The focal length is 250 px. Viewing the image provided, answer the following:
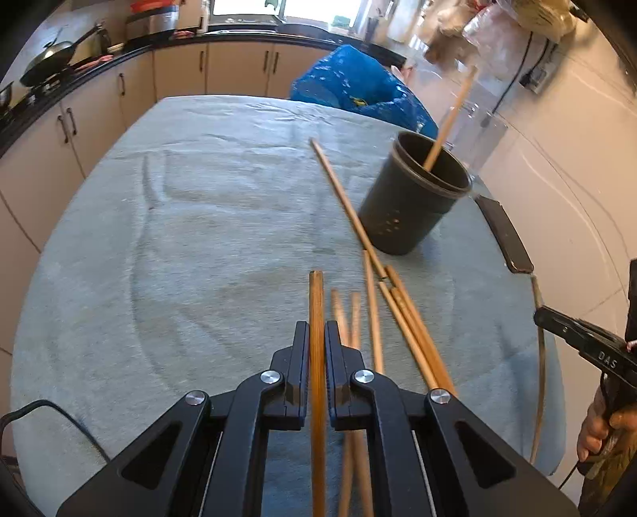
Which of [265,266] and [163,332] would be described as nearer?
[163,332]

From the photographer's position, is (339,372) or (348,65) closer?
(339,372)

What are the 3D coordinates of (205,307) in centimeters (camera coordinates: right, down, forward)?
(-8.3, 3.1, 16.9)

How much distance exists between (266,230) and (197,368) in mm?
133

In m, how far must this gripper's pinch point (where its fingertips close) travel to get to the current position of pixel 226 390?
0.079

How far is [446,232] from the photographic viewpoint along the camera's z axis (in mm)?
289

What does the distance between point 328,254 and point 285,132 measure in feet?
0.739

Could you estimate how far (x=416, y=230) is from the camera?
0.212m

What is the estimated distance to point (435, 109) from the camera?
756 mm

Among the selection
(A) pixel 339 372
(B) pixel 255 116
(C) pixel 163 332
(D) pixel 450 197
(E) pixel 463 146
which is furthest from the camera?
(E) pixel 463 146

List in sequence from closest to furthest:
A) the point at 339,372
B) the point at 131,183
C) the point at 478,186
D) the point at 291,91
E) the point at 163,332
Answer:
the point at 339,372 → the point at 163,332 → the point at 131,183 → the point at 478,186 → the point at 291,91

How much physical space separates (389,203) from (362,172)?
132 mm

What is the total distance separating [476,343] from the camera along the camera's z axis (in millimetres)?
208

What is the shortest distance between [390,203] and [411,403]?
172mm

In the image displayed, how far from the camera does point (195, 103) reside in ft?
1.122

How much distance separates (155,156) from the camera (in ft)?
0.801

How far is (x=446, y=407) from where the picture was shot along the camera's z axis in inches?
2.16

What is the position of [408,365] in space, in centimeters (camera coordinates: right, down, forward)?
(7.5, 8.2, 18.1)

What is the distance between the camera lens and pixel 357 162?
323mm

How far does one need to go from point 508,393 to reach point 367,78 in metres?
0.827

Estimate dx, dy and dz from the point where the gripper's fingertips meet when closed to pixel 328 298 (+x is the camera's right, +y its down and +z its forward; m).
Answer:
(0.010, -0.008, 0.068)

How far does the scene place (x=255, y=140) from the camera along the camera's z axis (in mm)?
300

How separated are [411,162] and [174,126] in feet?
1.142

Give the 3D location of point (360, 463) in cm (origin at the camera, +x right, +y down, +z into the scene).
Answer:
(3.0, 13.8, 12.8)

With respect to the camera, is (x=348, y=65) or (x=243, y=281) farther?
(x=348, y=65)

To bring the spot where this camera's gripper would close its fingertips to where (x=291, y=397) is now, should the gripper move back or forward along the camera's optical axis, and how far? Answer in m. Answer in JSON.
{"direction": "back", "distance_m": 0.064}

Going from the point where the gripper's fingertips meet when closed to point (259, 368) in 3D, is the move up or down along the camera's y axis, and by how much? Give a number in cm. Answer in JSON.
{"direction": "down", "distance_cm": 3.6}
